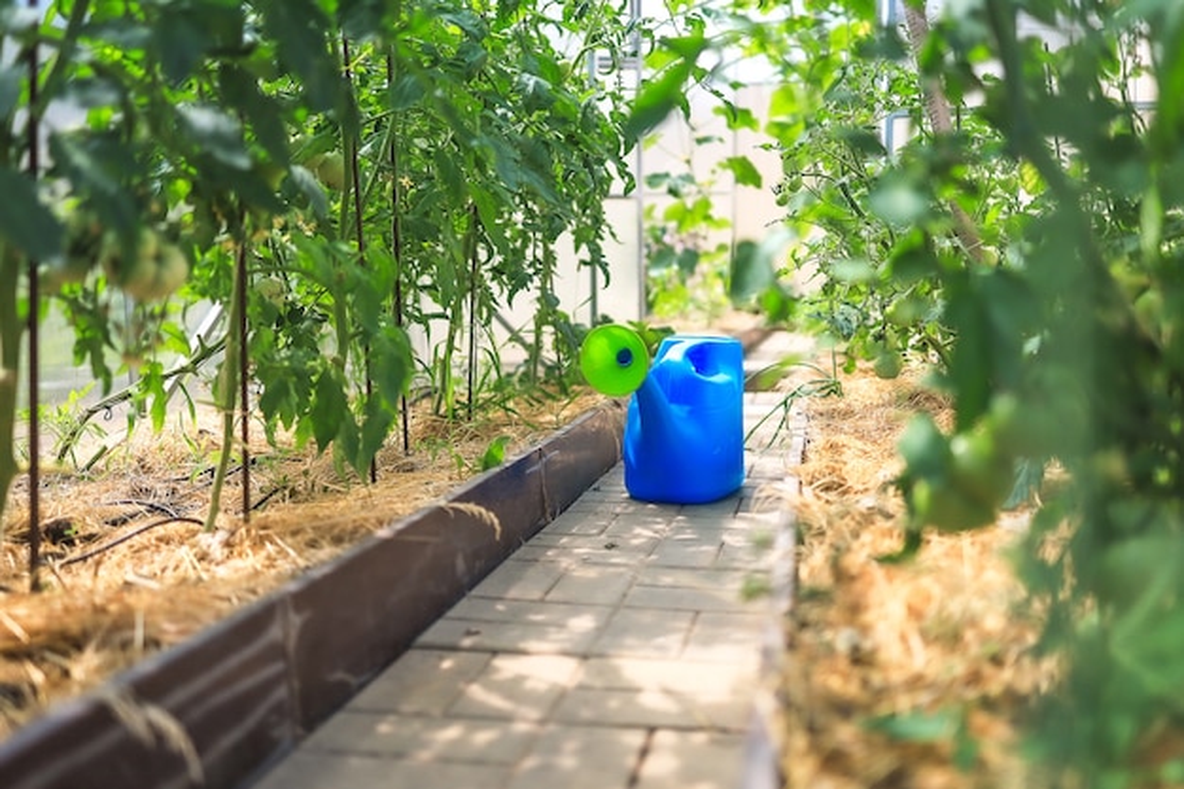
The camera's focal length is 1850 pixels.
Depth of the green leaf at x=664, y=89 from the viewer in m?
1.68 metres

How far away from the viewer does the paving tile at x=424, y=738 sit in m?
1.83 metres

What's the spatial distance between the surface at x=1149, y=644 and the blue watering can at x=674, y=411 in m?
1.45 metres

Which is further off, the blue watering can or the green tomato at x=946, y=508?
the blue watering can

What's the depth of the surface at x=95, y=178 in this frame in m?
1.66 metres

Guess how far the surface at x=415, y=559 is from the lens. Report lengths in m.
2.16 metres

